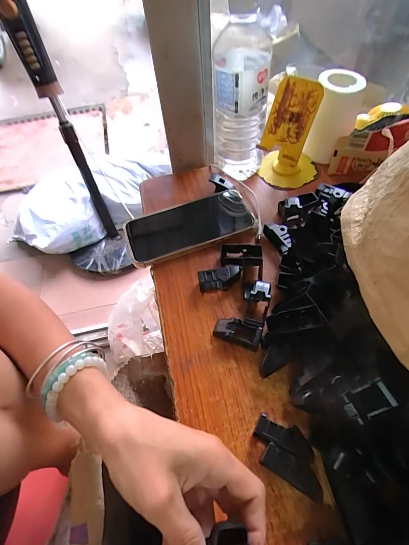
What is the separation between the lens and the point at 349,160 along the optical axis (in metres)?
0.430

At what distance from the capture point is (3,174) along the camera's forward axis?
1449 mm

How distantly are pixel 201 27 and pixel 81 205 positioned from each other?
815mm

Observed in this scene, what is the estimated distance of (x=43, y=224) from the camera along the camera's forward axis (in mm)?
956

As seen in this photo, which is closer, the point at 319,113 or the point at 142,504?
the point at 142,504

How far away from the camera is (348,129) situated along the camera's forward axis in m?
0.438

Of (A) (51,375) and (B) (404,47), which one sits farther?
(B) (404,47)

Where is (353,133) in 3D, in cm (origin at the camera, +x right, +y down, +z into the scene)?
(20.6, -19.1, 39.8)

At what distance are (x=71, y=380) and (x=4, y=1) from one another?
0.971 metres

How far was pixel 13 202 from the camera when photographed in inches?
53.29

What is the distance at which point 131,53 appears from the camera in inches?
92.02

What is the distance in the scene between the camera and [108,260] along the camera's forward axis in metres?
1.088

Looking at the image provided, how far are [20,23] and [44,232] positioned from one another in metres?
0.548

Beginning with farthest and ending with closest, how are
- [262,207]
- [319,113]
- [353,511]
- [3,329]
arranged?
[262,207], [319,113], [3,329], [353,511]

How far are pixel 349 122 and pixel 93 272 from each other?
3.046ft

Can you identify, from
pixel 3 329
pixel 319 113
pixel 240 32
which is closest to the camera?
pixel 3 329

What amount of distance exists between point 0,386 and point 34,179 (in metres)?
1.459

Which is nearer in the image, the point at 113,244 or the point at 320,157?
the point at 320,157

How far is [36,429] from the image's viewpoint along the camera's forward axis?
0.256 m

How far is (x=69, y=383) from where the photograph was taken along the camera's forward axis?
218mm

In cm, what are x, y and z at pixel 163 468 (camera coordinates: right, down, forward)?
(-2.5, 11.9, 17.5)

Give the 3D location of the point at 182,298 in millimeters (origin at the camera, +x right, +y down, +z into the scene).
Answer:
(-26, 31, 338)

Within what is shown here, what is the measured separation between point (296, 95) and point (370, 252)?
260mm
